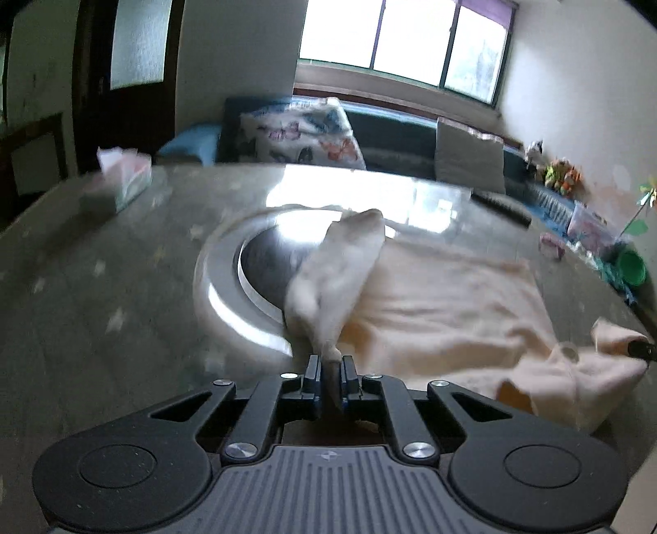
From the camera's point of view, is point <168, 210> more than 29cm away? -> yes
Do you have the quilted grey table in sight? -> yes
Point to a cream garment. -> <444, 303>
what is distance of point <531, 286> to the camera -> 36.2cm
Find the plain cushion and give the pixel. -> <468, 156>
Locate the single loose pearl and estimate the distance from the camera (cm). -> no single loose pearl visible
